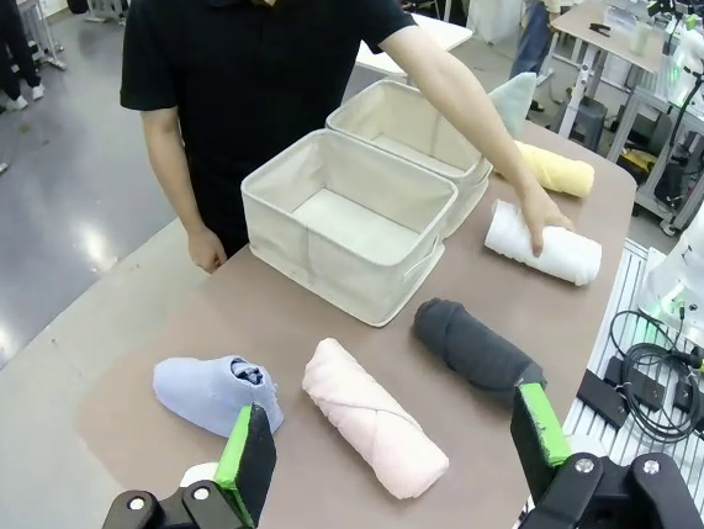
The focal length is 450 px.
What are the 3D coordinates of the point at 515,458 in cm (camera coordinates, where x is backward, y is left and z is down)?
(-54.1, -22.4, 26.2)

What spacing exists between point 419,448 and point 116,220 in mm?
2031

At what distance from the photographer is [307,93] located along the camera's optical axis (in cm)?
75.5

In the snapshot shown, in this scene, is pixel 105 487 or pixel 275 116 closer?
pixel 275 116

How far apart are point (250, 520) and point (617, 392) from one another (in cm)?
85.8

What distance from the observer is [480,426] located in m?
0.571

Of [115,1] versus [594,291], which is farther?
[115,1]

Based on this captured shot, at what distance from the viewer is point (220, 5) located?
1.866 ft

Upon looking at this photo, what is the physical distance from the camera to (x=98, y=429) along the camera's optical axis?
0.534 m

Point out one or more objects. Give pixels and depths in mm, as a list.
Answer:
- lavender-blue cone-folded towel (212, 390): 467 mm
- dark grey rolled towel (475, 344): 578 mm
- pink rolled towel (372, 413): 507 mm

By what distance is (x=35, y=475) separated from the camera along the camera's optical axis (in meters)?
1.178

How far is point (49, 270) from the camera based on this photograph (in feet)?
5.882

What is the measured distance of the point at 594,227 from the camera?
839 millimetres

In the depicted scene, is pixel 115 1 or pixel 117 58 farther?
pixel 115 1

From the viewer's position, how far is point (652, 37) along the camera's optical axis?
202.7cm

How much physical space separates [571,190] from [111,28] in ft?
15.981

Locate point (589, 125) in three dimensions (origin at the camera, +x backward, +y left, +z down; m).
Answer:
(-2.279, -1.392, -0.823)

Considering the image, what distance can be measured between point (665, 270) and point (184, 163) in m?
1.077
